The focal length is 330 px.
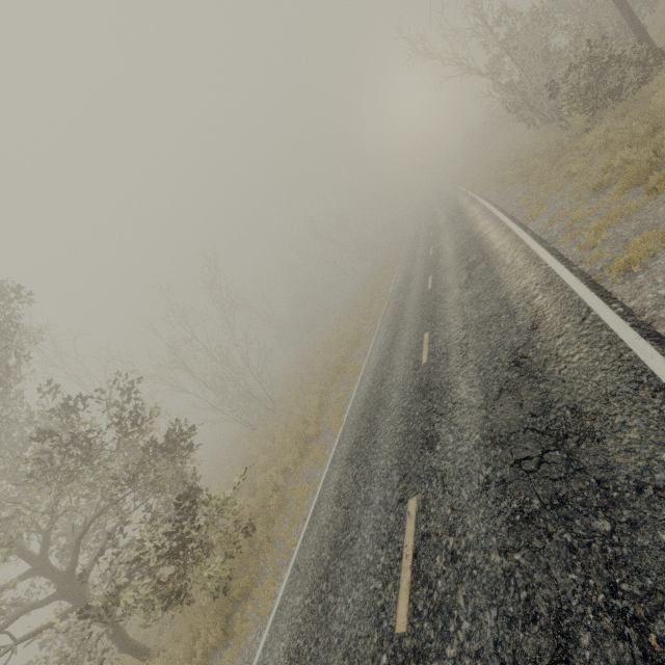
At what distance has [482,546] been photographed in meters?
3.80

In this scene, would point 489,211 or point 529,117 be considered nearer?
point 489,211

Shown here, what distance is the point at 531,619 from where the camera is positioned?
295cm

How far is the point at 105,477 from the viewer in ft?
27.3

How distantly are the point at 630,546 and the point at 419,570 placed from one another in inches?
92.4

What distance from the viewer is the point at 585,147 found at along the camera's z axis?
10.9 metres

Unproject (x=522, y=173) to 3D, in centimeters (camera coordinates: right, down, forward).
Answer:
(835, -702, 1463)

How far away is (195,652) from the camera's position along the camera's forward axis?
760 cm

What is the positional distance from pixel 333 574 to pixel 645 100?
580 inches

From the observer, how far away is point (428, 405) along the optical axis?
7.00 metres

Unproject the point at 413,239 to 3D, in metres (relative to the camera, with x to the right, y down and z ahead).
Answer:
(7.78, -8.98, 32.12)

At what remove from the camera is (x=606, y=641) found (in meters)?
2.50

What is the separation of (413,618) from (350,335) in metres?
16.2

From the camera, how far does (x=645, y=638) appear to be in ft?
7.76

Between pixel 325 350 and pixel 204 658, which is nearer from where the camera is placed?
pixel 204 658

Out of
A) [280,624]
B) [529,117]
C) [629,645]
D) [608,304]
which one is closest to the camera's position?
[629,645]

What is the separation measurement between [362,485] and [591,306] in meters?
5.30

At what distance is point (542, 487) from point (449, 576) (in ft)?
4.86

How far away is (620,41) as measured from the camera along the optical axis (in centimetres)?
1470

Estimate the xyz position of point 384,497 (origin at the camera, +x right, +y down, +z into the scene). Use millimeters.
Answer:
(936, 2939, 5934)

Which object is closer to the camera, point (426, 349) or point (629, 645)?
point (629, 645)

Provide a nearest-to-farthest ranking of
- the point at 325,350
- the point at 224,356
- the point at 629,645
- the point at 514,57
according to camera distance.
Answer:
the point at 629,645
the point at 514,57
the point at 224,356
the point at 325,350

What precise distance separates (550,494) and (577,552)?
0.65 meters
